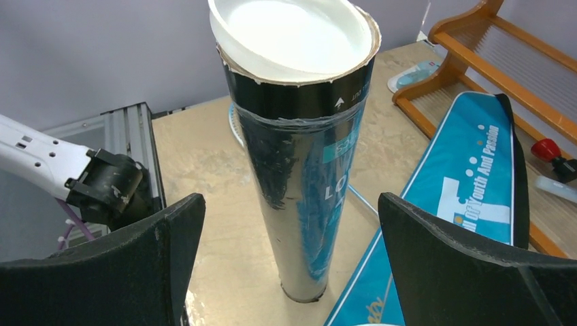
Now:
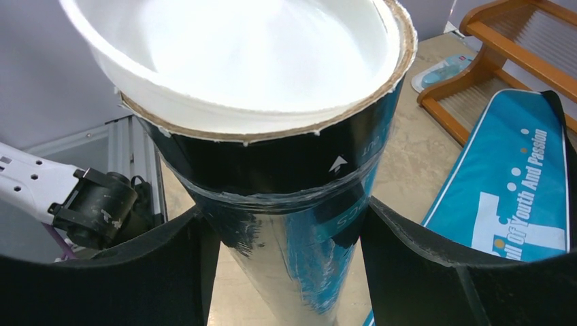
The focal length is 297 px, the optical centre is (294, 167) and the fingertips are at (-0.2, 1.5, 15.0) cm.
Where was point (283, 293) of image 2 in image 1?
[296, 220]
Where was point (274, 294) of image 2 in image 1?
[288, 223]
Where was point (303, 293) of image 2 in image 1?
[309, 218]
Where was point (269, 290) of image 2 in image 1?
[284, 218]
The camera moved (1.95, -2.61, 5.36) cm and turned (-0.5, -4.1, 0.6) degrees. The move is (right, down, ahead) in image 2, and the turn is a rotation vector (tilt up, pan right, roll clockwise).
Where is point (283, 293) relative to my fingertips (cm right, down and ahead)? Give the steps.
Same point in image 1: (296, 220)
Lens distortion: small
With the camera's turn undone = (296, 220) rotated by (0.5, 4.1, -0.6) degrees = (318, 217)
Disparity in y = 217 − 293 = -76 px
Pixels from centre = 217 − 167 = 50 px
Depth = (focal length × move down − pixels from centre × move ahead) ÷ disparity = (297 × (-2.61) − 50 × 5.36) ÷ (-76) = (-775.17 − 268) ÷ (-76) = -1043.17 ÷ (-76) = 13.7 cm
Right of the camera = (x − centre x) × depth ÷ focal length = (283 − 294) × 13.7 ÷ 297 = -0.5 cm
Down from the camera = (y − centre y) × depth ÷ focal length = (293 − 167) × 13.7 ÷ 297 = 5.8 cm
From the fingertips = (right, down, depth) − fingertips = (-0.5, 5.8, 13.7) − (-0.2, 1.5, 15.0) = (-0.3, 4.3, -1.3) cm
Would closing now pinch that exact spot? maybe
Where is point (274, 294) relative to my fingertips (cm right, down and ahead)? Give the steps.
Same point in image 1: (288, 223)
Lens distortion: small
With the camera's turn undone = (288, 223) rotated by (0.5, 4.1, -0.6) degrees = (310, 220)
Disparity in y = 220 − 294 = -74 px
Pixels from centre = 220 − 167 = 53 px
Depth = (focal length × move down − pixels from centre × move ahead) ÷ disparity = (297 × (-2.61) − 53 × 5.36) ÷ (-74) = (-775.17 − 284.08) ÷ (-74) = -1059.25 ÷ (-74) = 14.3 cm
Right of the camera = (x − centre x) × depth ÷ focal length = (274 − 294) × 14.3 ÷ 297 = -1.0 cm
Down from the camera = (y − centre y) × depth ÷ focal length = (294 − 167) × 14.3 ÷ 297 = 6.1 cm
From the fingertips = (right, down, depth) − fingertips = (-1.0, 6.1, 14.3) − (-0.2, 1.5, 15.0) = (-0.8, 4.6, -0.7) cm
Would closing now pinch that exact spot? no
